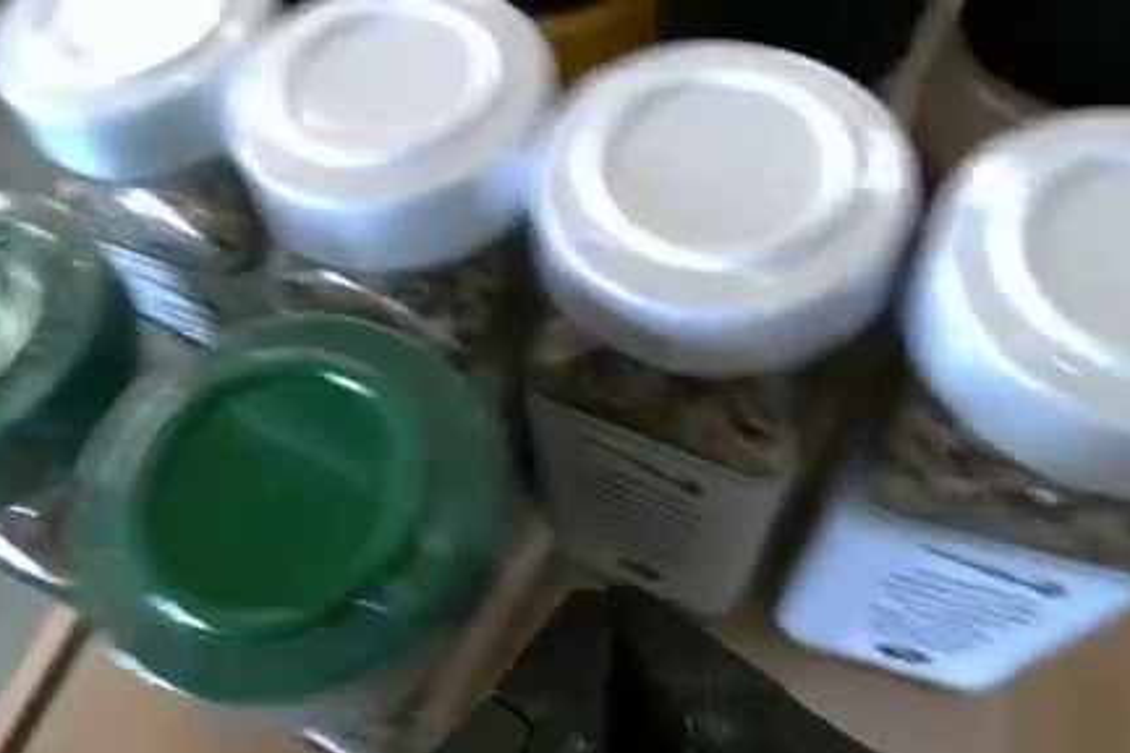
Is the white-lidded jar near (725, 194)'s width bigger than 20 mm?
yes
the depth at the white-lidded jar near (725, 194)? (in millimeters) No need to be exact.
approx. 97 mm
